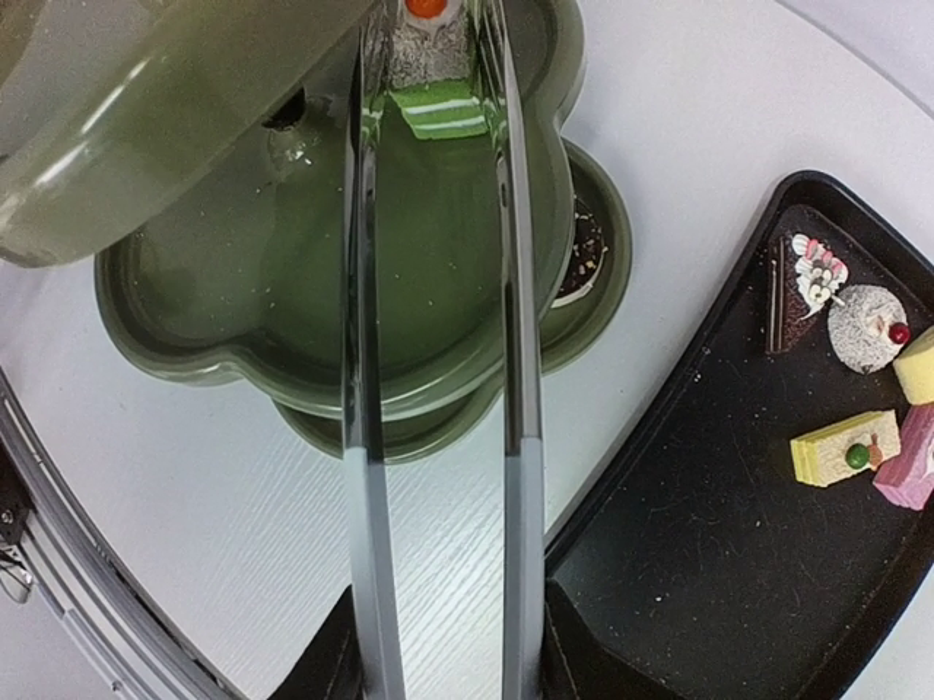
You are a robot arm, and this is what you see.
In the end effector's frame, what displacement reaches the chocolate cake at (796, 289)?
(A) left by 195 millimetres, up by 14 millimetres and forward by 167 millimetres
(B) right by 195 millimetres, up by 14 millimetres and forward by 167 millimetres
=> (B) right by 195 millimetres, up by 14 millimetres and forward by 167 millimetres
How far ahead of your fingertips is the yellow cake at (845, 448), counting only the way the gripper faces?
(A) 201 millimetres
(B) 362 millimetres
(C) 112 millimetres
=> (C) 112 millimetres
Where's the yellow cake at (845, 448) relative to the claw, left or right?
(A) left
(B) right
=> (B) right
How far ahead along the tool axis is the black tray at (701, 560) from the TCP?
(A) 115 millimetres
(B) 212 millimetres
=> (A) 115 millimetres
Is the black tray at (701, 560) left or right of the robot hand?
(A) right
(B) left
=> (A) right
